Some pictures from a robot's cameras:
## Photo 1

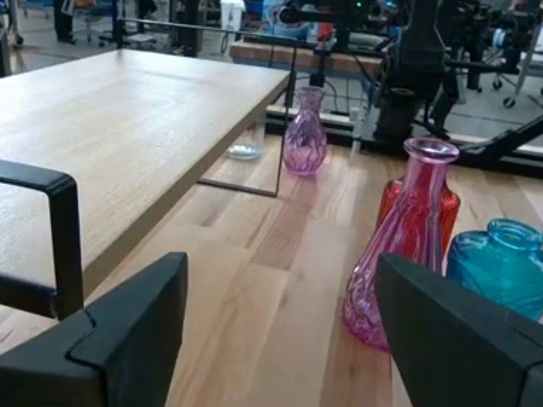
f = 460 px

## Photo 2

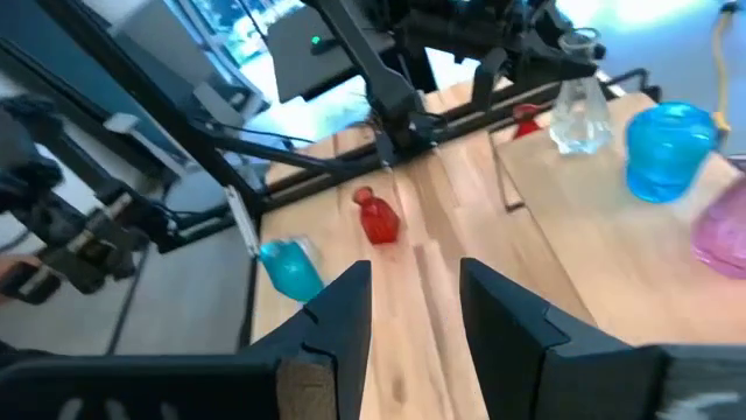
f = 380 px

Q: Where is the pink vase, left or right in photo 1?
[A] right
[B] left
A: [A] right
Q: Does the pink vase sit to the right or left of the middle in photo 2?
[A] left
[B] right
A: [B] right
